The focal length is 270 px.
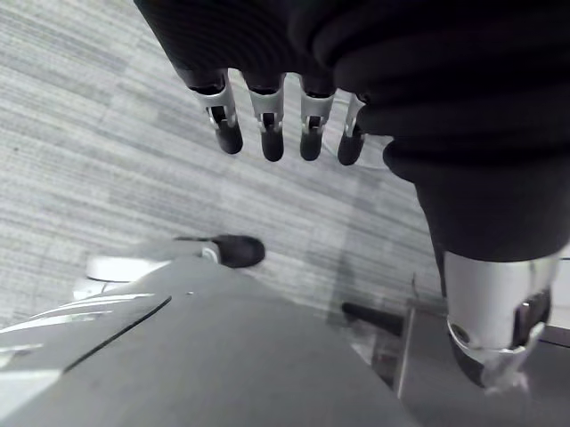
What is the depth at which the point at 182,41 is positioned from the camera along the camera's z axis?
72 millimetres

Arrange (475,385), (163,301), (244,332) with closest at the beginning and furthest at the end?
(244,332)
(163,301)
(475,385)

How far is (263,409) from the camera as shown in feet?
0.246

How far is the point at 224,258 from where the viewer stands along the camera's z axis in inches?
21.90

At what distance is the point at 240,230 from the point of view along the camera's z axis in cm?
60.6

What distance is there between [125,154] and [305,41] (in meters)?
0.594

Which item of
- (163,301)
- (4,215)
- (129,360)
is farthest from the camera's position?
(4,215)

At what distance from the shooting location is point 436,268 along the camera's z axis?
803 millimetres

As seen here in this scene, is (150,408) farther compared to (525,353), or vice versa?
(525,353)

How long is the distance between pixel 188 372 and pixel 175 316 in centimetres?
5.3

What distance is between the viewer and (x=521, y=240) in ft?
0.180

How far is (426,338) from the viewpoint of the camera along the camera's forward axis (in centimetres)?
39.3

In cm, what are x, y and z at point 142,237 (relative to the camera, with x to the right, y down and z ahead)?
(-29.6, 3.2, 53.5)

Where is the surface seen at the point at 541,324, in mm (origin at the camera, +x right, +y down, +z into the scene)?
(81, 33, 87)

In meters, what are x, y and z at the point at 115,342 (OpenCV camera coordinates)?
(-0.072, 0.049, 0.110)

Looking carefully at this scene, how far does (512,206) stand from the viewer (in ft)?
0.165

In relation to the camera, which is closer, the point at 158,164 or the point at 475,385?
the point at 475,385

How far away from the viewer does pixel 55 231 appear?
0.486 metres

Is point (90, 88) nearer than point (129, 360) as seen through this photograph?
No

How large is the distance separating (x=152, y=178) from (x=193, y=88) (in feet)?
1.673

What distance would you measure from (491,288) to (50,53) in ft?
2.498

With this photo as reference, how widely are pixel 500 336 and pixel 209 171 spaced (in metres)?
0.586

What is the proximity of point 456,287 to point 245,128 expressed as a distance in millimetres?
627
